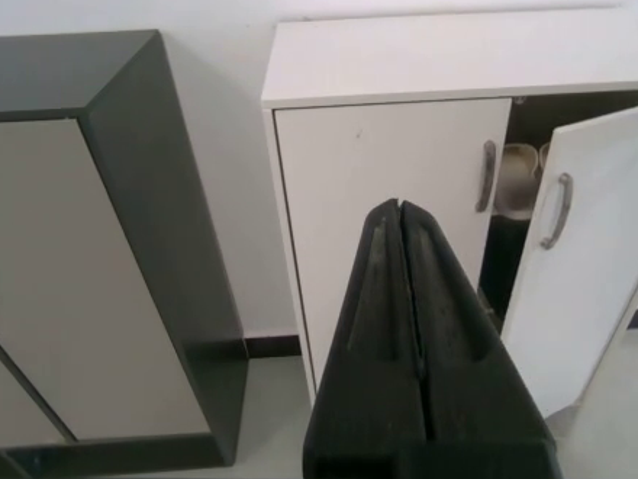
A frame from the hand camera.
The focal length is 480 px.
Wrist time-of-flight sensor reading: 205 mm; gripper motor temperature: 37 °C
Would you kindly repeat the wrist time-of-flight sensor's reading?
205 mm
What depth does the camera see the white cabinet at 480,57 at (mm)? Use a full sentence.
From the viewpoint of this photo, the white cabinet at 480,57 is 598 mm away.
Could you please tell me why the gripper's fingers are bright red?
The gripper's fingers are actually black, not bright red.
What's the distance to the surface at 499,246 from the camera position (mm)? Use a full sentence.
The z-distance from the camera to the surface at 499,246 is 699 mm.
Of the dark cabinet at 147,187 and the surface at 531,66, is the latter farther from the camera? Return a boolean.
false
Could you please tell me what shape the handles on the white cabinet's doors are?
Curved, like shallow arches
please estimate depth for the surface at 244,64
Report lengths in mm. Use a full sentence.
The image puts the surface at 244,64 at a depth of 817 mm.
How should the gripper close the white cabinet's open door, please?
Push it gently shut
